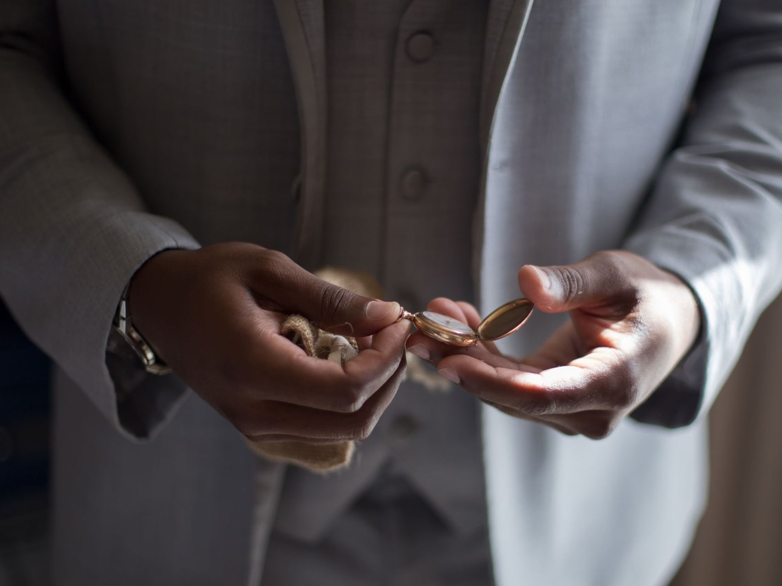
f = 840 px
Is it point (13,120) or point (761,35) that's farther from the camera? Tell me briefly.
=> Point (761,35) is the farther one.
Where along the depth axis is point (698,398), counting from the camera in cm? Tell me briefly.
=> Close to 58.7 cm.
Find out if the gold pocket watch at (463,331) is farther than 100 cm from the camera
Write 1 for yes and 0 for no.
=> 0
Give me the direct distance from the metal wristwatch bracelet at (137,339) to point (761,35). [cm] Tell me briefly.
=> Estimated: 51.5 cm.
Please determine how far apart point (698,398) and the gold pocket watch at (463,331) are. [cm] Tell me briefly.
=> It comes to 21.6 cm.
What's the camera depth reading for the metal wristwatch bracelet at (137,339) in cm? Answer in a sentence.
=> The camera is 53.0 cm from the metal wristwatch bracelet at (137,339).
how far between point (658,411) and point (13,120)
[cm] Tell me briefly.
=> Around 48.6 cm.
